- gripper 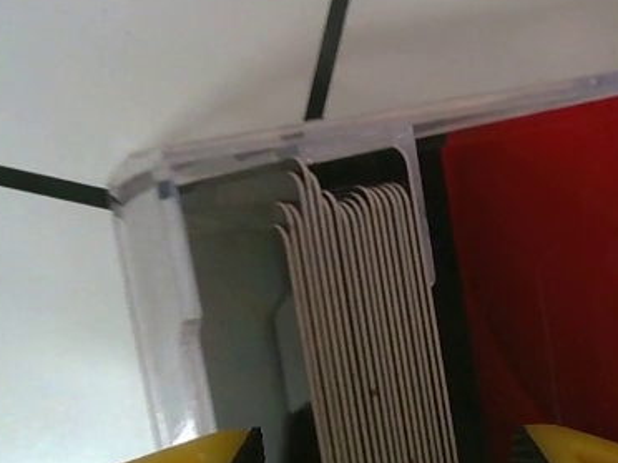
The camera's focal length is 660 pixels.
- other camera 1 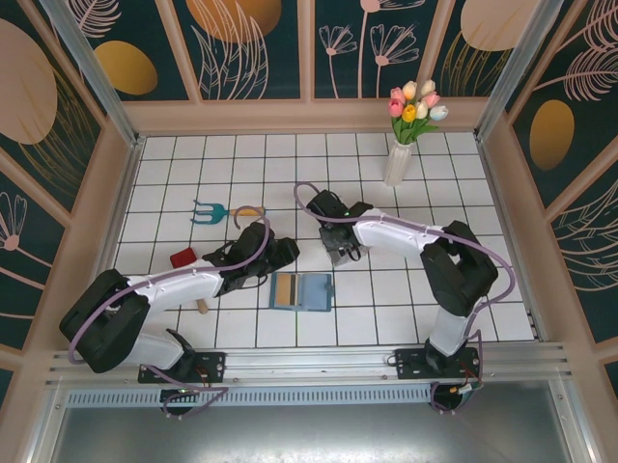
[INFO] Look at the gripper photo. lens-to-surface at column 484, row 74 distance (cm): 13.6
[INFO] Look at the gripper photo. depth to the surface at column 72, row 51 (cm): 13.4
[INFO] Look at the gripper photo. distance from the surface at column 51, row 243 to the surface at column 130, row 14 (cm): 4.8
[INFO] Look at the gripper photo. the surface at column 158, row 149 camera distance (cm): 13.5
